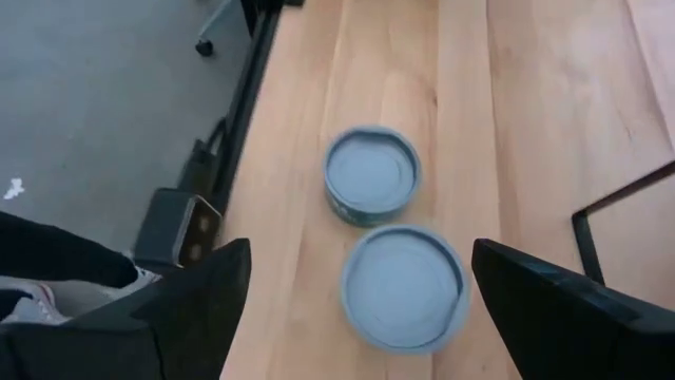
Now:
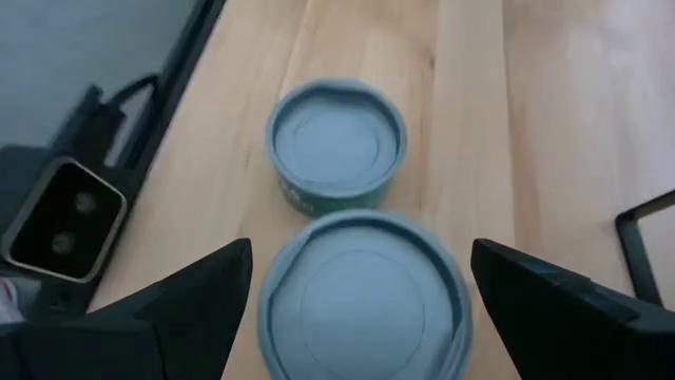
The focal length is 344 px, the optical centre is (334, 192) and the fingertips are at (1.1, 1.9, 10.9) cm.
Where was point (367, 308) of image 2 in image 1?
[403, 286]
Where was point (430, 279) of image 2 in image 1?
[442, 265]
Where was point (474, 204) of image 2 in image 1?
[470, 210]
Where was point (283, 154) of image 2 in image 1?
[334, 182]
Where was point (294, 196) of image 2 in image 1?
[343, 212]
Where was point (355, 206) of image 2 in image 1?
[388, 218]
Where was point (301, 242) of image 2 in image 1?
[361, 247]
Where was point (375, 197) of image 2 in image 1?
[400, 210]
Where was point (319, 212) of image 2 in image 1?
[360, 223]
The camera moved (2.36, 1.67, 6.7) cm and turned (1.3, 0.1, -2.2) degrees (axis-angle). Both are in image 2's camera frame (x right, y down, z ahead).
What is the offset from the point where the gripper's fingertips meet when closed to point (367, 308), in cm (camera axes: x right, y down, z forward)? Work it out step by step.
Match in image 1: (403, 286)
Lens distortion: small
With the camera's turn undone = (403, 286) rotated by (-1.3, -0.1, 2.2) degrees = (399, 297)
Disparity in x = 399 − 367 = 32 px
Pixels from centre = 399 − 334 = 65 px
Depth = (focal length × move right − pixels from centre × move ahead) ÷ disparity = (344 × 2.36 − 65 × 6.7) ÷ 32 = (811.84 − 435.5) ÷ 32 = 376.34 ÷ 32 = 11.8 cm
Right of the camera = (x − centre x) × depth ÷ focal length = (367 − 334) × 11.8 ÷ 344 = 1.1 cm
Down from the camera = (y − centre y) × depth ÷ focal length = (308 − 192) × 11.8 ÷ 344 = 4.0 cm
Offset = (right, down, depth) − fingertips = (1.1, 4.0, 11.8) − (1.1, 1.9, 10.9) = (0.0, 2.1, 0.9) cm
Would the fingertips close on that exact spot? no
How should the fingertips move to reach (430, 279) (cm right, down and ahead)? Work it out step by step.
Match in image 1: (442, 265)
Lens distortion: small
With the camera's turn undone = (442, 265) rotated by (-1.3, -0.1, 2.2) degrees = (439, 277)
Disparity in x = 439 − 430 = 9 px, too small to triangulate
Estimated depth ≈ 11.1 cm
Right of the camera = (x − centre x) × depth ÷ focal length = (430 − 334) × 11.1 ÷ 344 = 3.1 cm
Down from the camera = (y − centre y) × depth ÷ focal length = (279 − 192) × 11.1 ÷ 344 = 2.8 cm
Offset = (right, down, depth) − fingertips = (3.1, 2.8, 11.1) − (1.1, 1.9, 10.9) = (2.0, 0.9, 0.2) cm
Would the fingertips close on that exact spot? maybe
